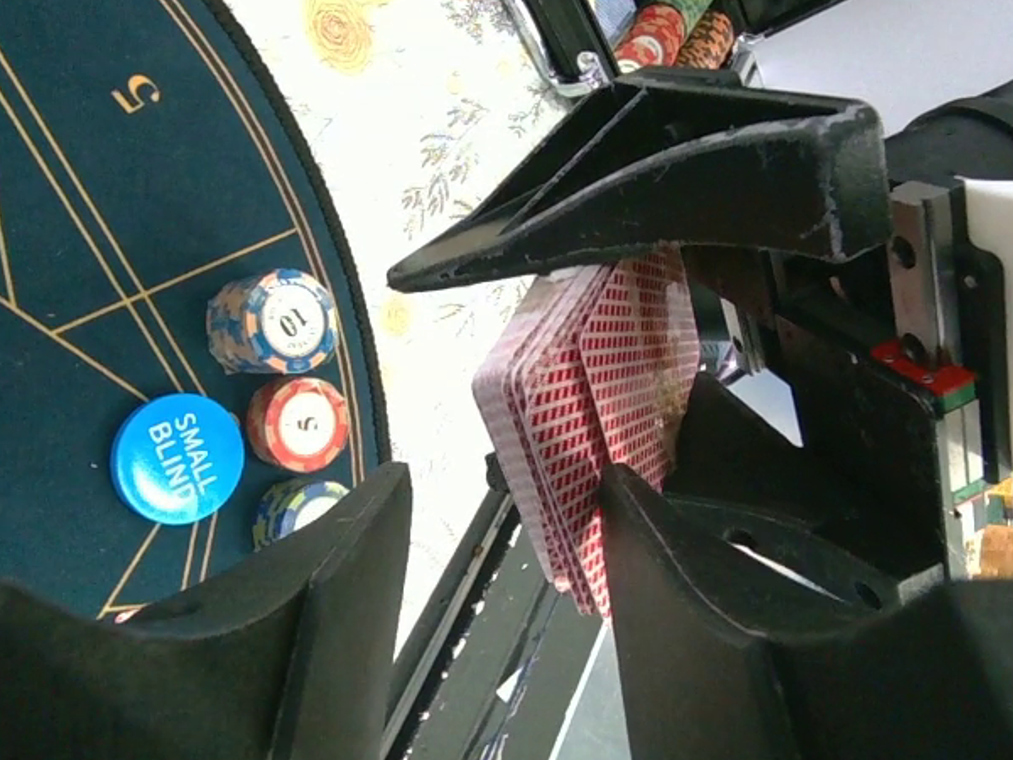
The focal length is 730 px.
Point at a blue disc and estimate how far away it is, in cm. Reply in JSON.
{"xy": [179, 450], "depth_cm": 27.5}
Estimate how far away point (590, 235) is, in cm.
15.1
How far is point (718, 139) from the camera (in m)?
0.122
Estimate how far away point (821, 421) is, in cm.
17.0
